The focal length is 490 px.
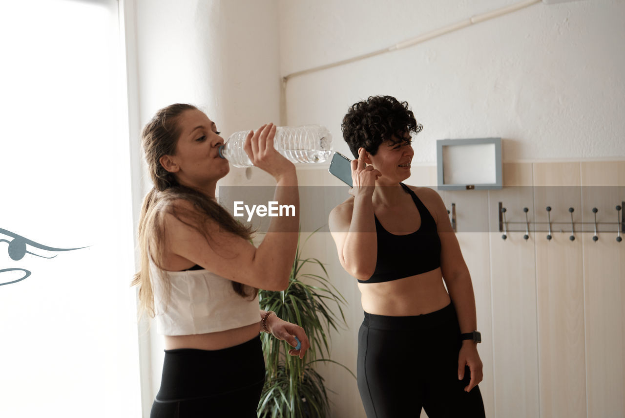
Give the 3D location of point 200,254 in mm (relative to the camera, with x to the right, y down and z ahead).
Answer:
(-237, 96, 1041)

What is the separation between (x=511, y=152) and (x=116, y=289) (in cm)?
196

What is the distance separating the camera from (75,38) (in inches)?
84.1

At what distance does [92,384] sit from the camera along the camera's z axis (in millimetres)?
2186

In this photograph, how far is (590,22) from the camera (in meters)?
2.18

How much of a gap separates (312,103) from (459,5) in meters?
0.90

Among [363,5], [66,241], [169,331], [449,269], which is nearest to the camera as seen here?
[169,331]

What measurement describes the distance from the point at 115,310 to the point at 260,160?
61.0 inches

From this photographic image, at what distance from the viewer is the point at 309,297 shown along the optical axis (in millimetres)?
2354

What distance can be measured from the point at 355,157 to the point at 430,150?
922mm

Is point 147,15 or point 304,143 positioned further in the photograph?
point 147,15

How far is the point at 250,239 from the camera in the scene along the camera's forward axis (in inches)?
46.2

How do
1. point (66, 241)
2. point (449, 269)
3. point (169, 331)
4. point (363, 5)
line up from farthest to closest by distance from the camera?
point (363, 5), point (66, 241), point (449, 269), point (169, 331)

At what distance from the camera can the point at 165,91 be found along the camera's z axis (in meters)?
2.37

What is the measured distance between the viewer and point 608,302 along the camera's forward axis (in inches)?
86.8

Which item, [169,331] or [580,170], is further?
[580,170]

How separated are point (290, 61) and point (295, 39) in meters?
0.12

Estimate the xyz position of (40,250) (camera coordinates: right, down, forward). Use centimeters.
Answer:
(-110, 17, 198)

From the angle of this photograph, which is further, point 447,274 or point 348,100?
point 348,100

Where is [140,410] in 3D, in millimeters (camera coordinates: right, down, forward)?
(-836, 979, 2389)

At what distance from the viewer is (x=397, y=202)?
164 centimetres

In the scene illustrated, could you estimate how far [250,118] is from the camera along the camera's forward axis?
2580mm

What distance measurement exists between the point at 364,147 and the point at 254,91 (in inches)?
47.4
